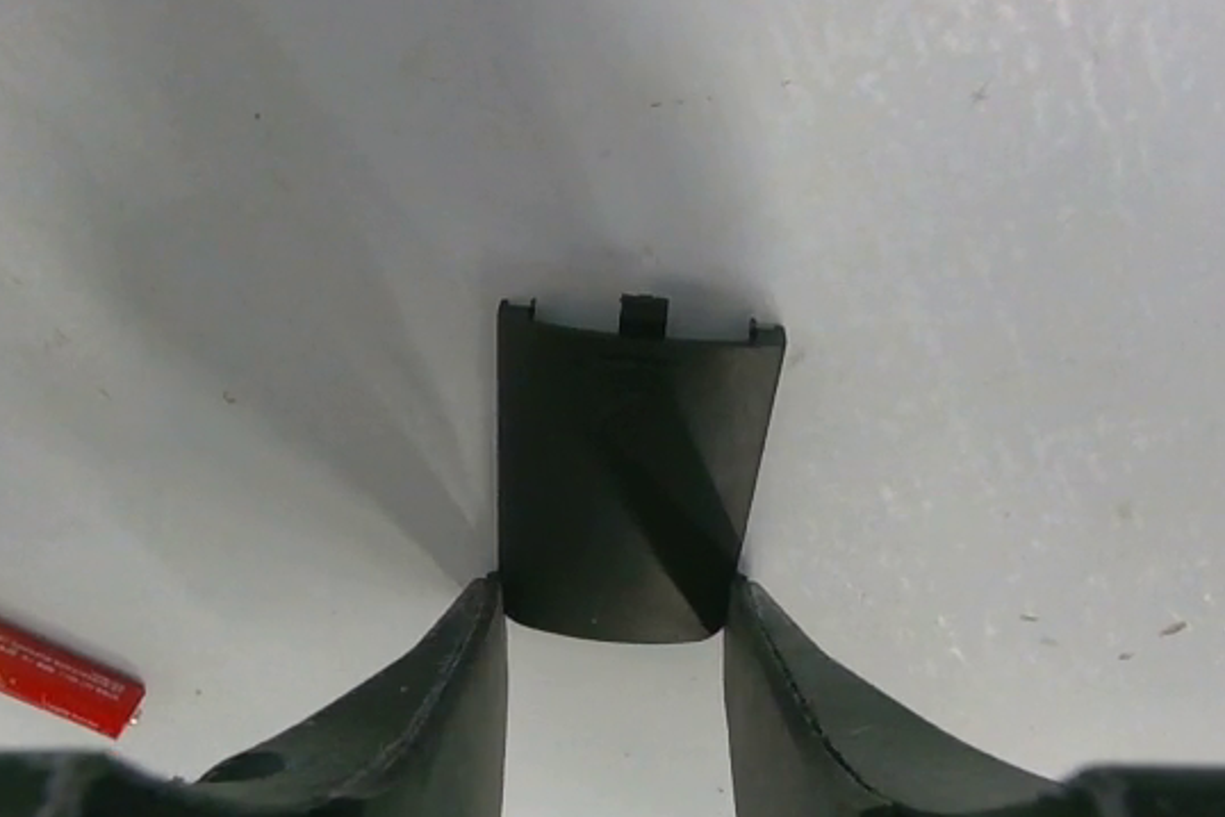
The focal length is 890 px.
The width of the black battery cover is 38 millimetres.
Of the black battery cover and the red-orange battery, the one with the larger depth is the red-orange battery.
